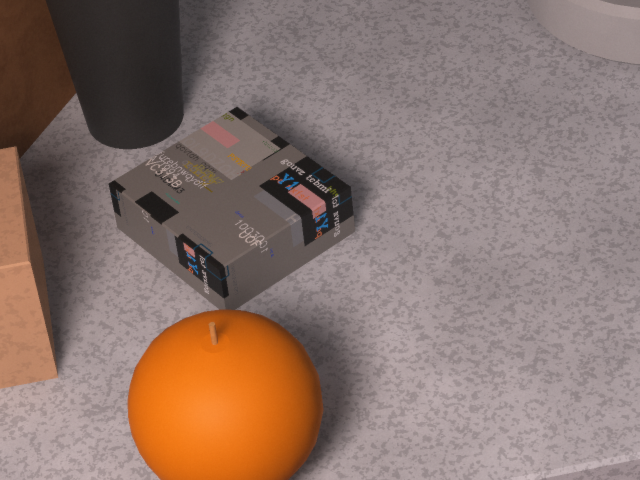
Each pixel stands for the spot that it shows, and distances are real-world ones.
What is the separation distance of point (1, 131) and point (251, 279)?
156mm

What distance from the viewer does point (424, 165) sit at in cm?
101.3

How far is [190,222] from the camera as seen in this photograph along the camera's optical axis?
0.954 meters

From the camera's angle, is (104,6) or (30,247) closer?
(30,247)

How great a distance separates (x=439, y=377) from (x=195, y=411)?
0.132 metres

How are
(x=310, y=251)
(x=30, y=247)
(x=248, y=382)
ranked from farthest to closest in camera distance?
(x=310, y=251)
(x=30, y=247)
(x=248, y=382)

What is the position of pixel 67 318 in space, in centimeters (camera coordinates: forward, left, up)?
(95.8, 11.2, -3.5)

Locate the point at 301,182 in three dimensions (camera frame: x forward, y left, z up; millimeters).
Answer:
(967, 8, 26)

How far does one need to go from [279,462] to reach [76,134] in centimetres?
27.5

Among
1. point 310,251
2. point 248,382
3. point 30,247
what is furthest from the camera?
point 310,251

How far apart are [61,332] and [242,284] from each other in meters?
0.083

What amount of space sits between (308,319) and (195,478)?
0.131 m

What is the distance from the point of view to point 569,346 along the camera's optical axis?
3.017ft

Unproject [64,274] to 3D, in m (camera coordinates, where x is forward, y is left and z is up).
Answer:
(0.979, 0.116, -0.016)

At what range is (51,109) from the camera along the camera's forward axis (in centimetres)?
105.7

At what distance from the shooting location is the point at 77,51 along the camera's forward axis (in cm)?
99.9

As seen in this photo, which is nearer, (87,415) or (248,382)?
(248,382)

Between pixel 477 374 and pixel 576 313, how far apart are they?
0.055 m

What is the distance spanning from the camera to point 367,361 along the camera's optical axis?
92.3 cm

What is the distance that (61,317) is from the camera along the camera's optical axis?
959 millimetres

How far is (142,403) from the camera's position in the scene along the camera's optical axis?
84.0cm

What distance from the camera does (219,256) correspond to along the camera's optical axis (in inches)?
36.87

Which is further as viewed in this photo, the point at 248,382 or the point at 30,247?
the point at 30,247
